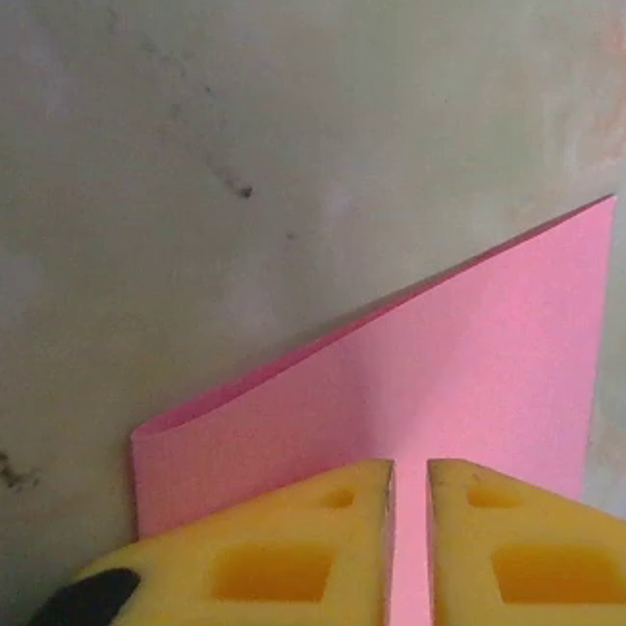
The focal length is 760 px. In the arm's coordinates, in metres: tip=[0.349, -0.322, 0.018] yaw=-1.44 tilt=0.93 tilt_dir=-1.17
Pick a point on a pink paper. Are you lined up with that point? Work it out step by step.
Pink paper: pixel (474, 366)
Spot straight below the gripper: (379, 433)
Gap right in the picture ≈ 0.021 m
Gap up in the picture ≈ 0.000 m
Picture right, in the arm's axes = (cos(yaw), sin(yaw)) = (cos(-1.44), sin(-1.44)) = (0.130, -0.991)
Picture up, in the arm's axes = (-sin(yaw), cos(yaw)) = (0.991, 0.130)
Move = gap right * picture right + gap up * picture up = 0.021 * (0.130, -0.991) + 0.000 * (0.991, 0.130) = (0.003, -0.021) m
New position = tip + move = (0.349, -0.322) + (0.003, -0.021) = (0.352, -0.343) m
Length of the move = sqrt(0.003^2 + (-0.021)^2) = 0.021 m
Lined up (within 0.02 m)? 0.021 >= 0.02, so no
